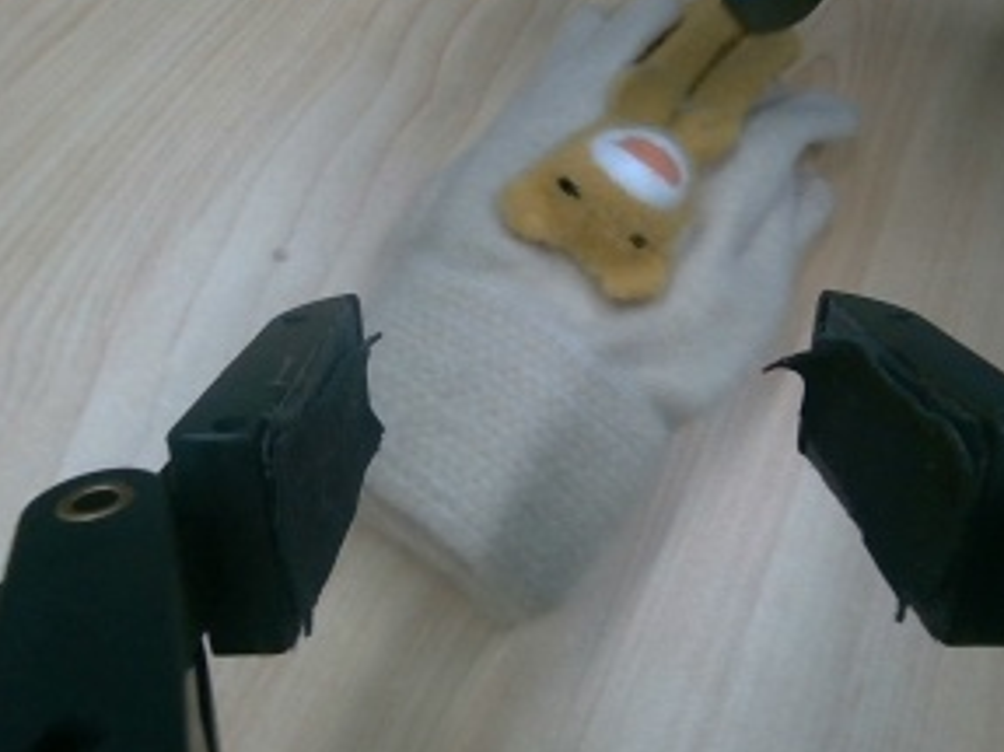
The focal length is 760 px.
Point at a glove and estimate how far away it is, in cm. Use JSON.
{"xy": [540, 379], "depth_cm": 15.6}
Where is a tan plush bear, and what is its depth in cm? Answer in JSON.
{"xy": [596, 201], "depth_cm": 16.1}
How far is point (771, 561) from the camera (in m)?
0.188
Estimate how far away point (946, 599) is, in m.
0.079
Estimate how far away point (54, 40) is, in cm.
22.4
